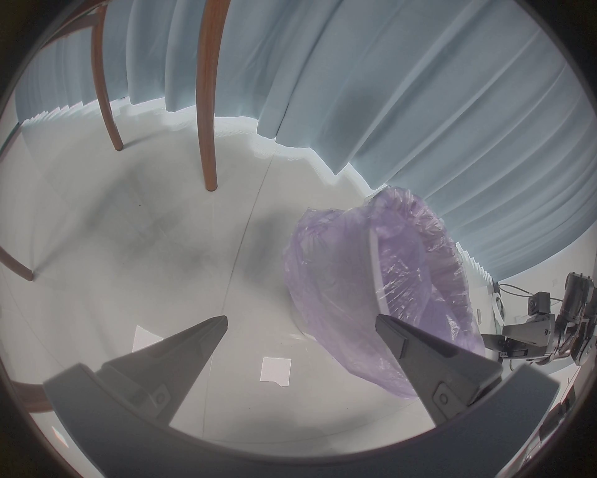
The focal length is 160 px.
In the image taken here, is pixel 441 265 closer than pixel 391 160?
Yes

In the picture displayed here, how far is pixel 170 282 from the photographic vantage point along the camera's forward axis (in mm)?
237

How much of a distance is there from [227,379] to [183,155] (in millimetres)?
518

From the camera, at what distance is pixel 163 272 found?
0.779 feet

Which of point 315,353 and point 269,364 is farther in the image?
point 315,353

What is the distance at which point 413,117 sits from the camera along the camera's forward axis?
13.45 inches

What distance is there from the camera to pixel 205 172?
0.285 meters

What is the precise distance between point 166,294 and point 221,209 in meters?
0.205

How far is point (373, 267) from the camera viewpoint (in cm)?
10.6

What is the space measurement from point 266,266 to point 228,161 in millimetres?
303

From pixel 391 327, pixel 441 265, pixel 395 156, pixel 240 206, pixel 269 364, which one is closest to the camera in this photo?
pixel 391 327

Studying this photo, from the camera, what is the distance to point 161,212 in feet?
0.896

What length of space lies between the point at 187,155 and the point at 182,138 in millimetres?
86

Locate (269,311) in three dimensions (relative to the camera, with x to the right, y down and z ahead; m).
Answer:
(-0.056, 0.138, 0.291)

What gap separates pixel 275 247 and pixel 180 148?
1.275 ft

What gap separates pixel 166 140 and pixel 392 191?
56.8 centimetres

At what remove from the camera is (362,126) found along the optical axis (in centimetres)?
36.1

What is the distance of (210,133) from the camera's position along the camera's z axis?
21.5 cm

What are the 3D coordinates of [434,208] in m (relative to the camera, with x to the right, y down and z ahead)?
(0.642, -0.147, 0.609)

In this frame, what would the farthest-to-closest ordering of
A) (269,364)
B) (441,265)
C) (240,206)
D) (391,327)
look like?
1. (240,206)
2. (269,364)
3. (441,265)
4. (391,327)

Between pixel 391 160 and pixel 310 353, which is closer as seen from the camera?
pixel 310 353

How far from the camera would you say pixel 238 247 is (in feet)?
1.039

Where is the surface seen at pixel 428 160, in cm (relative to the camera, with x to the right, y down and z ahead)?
(48.6, -29.4, 46.0)
